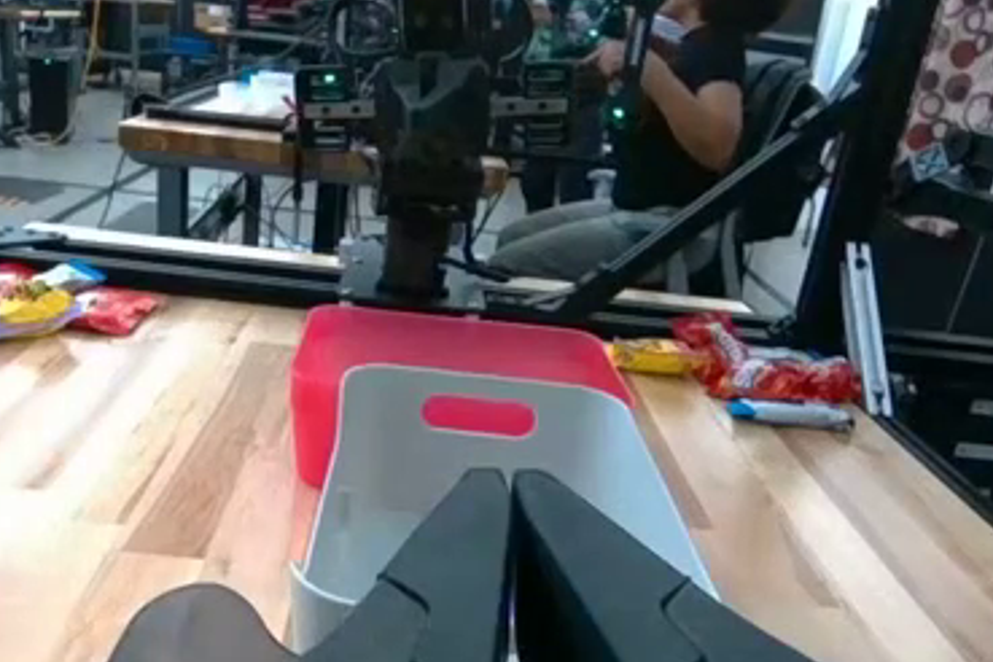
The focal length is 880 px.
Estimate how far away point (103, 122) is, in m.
5.499
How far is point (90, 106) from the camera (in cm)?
548.9
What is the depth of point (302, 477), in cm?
48.5
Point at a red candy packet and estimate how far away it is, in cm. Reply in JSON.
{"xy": [749, 372], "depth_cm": 66.9}
